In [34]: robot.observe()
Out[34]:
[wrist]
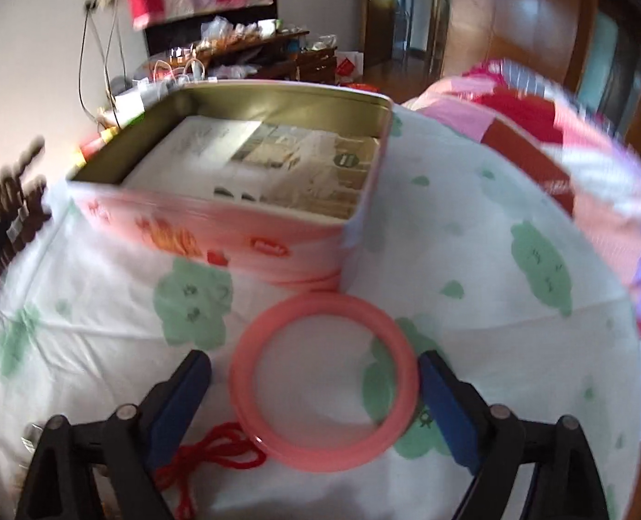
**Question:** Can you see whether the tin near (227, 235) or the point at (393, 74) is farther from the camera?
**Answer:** point at (393, 74)

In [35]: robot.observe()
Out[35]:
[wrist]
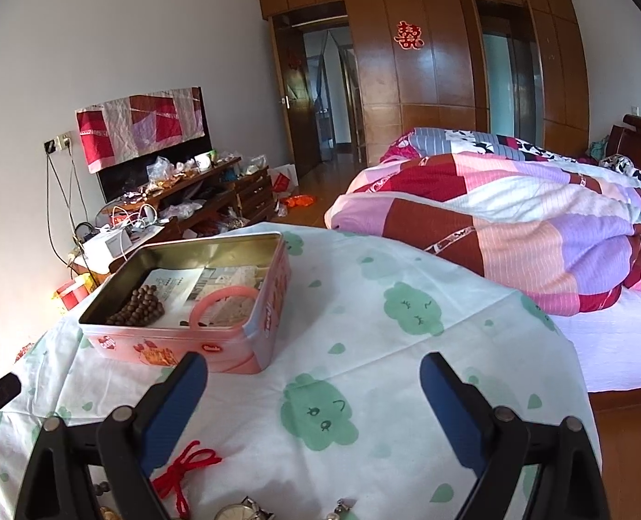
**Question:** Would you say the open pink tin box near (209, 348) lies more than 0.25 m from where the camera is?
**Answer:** No.

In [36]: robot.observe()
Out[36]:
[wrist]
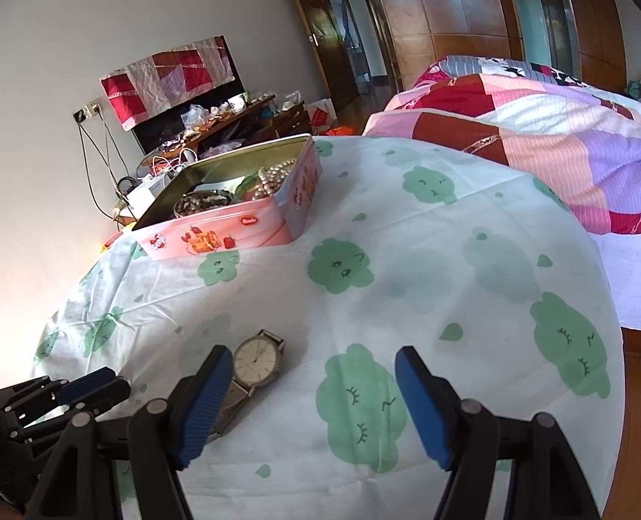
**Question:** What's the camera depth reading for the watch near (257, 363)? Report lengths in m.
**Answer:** 0.154

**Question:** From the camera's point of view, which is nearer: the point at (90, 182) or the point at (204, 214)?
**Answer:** point at (204, 214)

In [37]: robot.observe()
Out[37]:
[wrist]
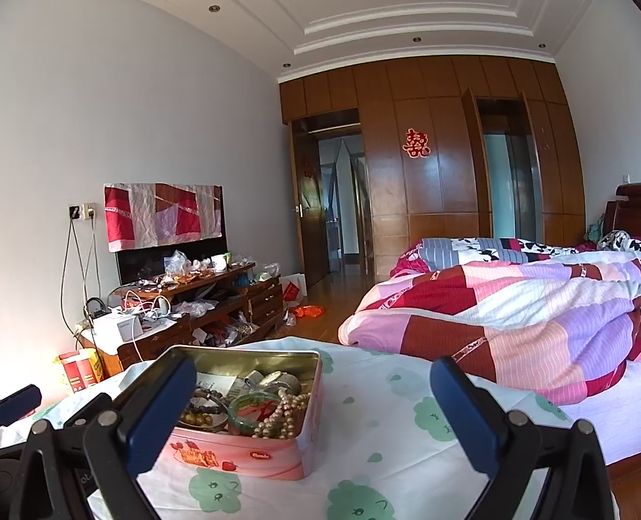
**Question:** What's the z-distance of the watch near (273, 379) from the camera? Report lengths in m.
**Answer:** 0.290

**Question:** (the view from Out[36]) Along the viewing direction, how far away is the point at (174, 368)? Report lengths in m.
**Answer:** 0.174

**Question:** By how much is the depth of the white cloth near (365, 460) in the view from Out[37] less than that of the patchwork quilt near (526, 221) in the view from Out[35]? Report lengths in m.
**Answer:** 0.252

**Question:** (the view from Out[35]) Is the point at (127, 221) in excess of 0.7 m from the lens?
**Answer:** Yes.

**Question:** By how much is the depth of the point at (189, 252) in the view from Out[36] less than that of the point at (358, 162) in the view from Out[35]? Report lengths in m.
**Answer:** 3.419

